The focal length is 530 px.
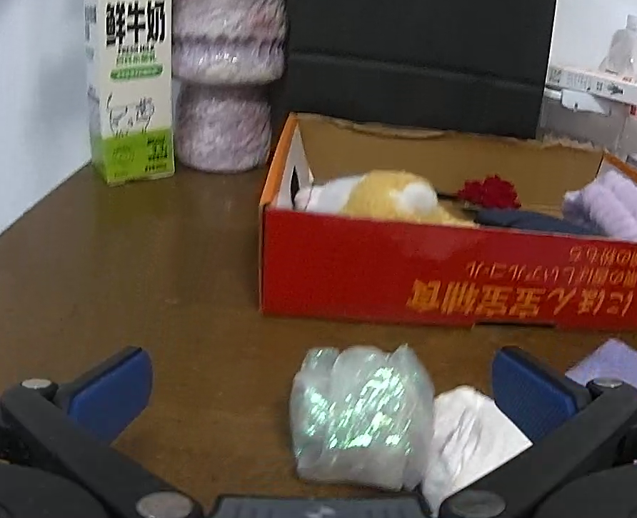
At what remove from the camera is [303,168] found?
1.526 ft

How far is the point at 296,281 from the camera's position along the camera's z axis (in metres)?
0.307

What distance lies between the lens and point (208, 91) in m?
0.501

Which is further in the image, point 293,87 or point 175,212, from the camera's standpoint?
point 293,87

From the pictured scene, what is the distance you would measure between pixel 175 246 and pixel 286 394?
176 mm

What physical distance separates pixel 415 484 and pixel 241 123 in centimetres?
40.8

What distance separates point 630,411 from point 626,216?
31.8cm

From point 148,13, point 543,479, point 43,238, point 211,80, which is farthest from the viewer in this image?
point 211,80

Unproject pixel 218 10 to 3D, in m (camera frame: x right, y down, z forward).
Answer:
(-0.094, -0.229, 0.450)

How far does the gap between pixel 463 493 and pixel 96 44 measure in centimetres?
47.9

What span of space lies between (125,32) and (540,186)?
0.431m

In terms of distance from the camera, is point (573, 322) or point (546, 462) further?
point (573, 322)

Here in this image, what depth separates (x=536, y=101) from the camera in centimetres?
48.1

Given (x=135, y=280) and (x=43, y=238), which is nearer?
(x=135, y=280)

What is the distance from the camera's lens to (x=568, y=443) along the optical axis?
0.245 feet

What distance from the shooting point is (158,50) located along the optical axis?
45.6 centimetres

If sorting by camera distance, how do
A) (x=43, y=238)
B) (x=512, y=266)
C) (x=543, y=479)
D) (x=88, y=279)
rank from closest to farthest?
(x=543, y=479)
(x=512, y=266)
(x=88, y=279)
(x=43, y=238)

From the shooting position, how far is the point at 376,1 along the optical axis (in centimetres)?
45.7

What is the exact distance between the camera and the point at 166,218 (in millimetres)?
432

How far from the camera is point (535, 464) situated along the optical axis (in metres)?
0.070

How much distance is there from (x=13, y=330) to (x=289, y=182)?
21.2cm

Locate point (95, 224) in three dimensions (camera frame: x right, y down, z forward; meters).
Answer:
(-0.183, -0.026, 0.411)

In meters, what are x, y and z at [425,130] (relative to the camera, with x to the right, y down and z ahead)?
(0.103, -0.123, 0.496)
